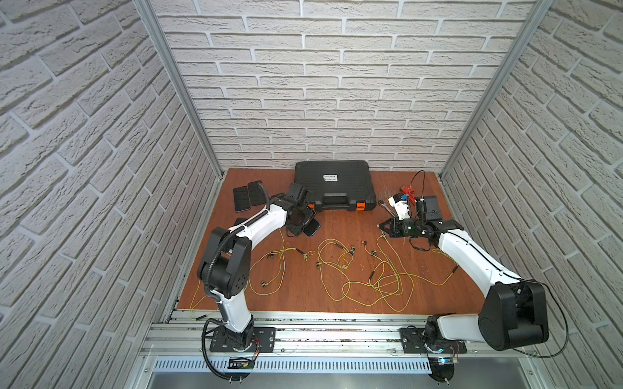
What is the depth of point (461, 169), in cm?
113.1
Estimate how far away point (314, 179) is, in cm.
110.6
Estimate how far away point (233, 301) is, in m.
0.54
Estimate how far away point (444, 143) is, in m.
1.13
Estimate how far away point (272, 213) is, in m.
0.63
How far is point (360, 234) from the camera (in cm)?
101.3
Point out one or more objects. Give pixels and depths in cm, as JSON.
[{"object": "purple-edged smartphone", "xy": [241, 199], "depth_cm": 111.2}, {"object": "black plastic tool case", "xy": [338, 184], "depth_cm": 110.7}]
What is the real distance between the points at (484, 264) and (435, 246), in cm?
13.7
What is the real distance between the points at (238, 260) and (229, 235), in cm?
5.5
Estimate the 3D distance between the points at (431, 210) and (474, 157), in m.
0.55
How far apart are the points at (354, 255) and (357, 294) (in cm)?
15.2
